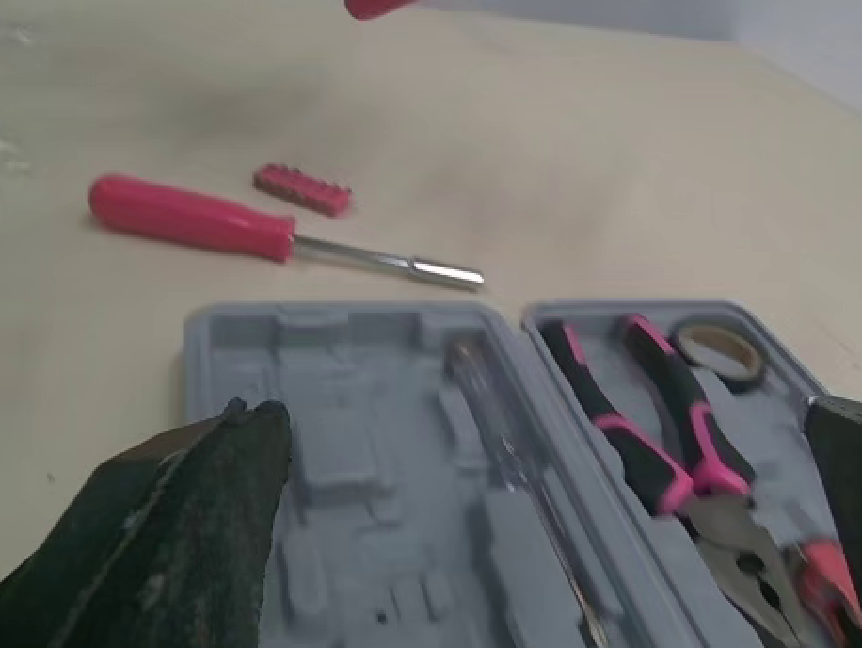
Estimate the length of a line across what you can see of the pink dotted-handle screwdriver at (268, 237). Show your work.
Real size ~ 17.3 cm
Opposite edges: (89, 195), (479, 288)
Size in pixels = sqrt((479 - 89)**2 + (288 - 195)**2) = 401 px
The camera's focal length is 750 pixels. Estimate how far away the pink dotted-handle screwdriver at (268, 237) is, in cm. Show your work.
Distance from the camera = focal length * real size / size in pixels = 750 * 17.3 / 401 = 32.4 cm
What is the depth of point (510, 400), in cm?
27.0
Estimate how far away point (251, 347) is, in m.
0.271
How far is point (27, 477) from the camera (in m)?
0.219
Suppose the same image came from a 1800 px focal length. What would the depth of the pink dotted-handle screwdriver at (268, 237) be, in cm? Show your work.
Distance from the camera = focal length * real size / size in pixels = 1800 * 17.3 / 401 = 77.7 cm
